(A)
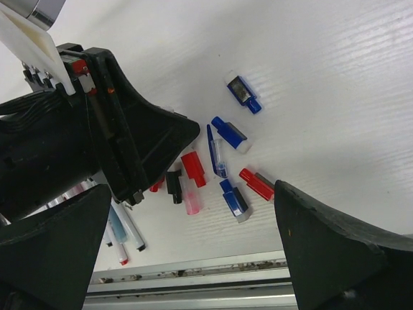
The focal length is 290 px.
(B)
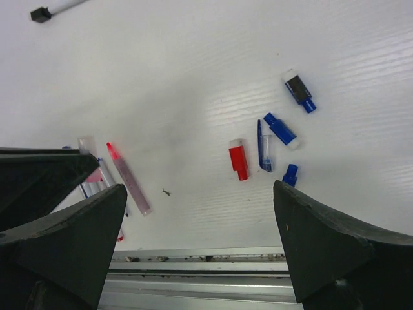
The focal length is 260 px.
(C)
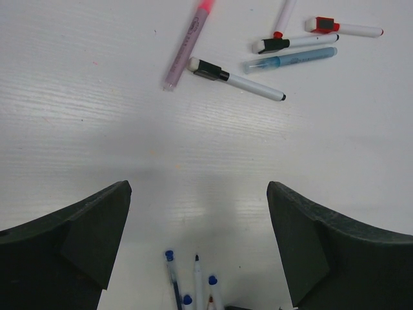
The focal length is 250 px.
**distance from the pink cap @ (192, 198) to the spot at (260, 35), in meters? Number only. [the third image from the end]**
0.16

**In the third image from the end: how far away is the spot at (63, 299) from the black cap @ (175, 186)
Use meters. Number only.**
0.18

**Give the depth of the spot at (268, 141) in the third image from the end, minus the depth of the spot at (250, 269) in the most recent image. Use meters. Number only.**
-0.05

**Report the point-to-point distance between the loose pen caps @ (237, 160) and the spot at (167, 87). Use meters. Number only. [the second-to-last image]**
0.12

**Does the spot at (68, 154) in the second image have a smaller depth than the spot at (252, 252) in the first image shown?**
Yep.

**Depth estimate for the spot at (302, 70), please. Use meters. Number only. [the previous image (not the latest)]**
0.22

